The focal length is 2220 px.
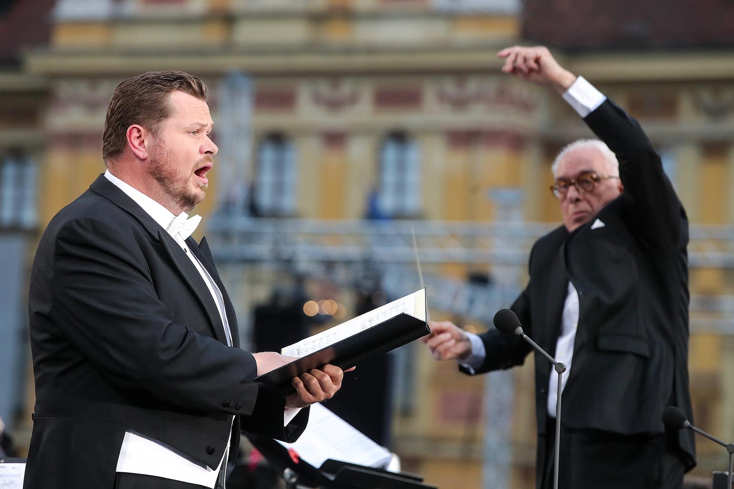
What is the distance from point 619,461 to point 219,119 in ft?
86.8

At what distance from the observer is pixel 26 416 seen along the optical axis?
36.4 metres

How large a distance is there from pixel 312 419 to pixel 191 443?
7.76 ft

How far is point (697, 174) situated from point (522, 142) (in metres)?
2.80

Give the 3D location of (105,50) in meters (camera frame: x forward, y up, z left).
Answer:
(36.59, 3.19, 4.31)

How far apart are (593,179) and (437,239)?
2247 centimetres

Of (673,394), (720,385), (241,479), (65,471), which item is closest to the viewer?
(65,471)

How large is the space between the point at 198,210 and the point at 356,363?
29995 mm

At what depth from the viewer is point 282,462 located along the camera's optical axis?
24.5 feet

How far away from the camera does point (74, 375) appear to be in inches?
203

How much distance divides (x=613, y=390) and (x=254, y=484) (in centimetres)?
997

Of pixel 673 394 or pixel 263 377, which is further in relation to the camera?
pixel 673 394

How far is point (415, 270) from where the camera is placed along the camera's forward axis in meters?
24.7

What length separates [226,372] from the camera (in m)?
5.12

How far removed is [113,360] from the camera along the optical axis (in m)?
4.99

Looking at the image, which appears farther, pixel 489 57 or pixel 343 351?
pixel 489 57

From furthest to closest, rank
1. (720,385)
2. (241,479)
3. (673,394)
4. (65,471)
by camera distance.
1. (720,385)
2. (241,479)
3. (673,394)
4. (65,471)

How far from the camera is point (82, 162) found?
122ft

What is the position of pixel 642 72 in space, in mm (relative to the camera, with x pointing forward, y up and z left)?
(35000, 2719, -4349)

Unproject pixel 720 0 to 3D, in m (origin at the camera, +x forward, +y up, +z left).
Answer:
(36.78, 4.04, -5.86)

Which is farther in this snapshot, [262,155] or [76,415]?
[262,155]

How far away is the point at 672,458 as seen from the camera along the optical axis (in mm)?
7129

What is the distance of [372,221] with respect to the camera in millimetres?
27891
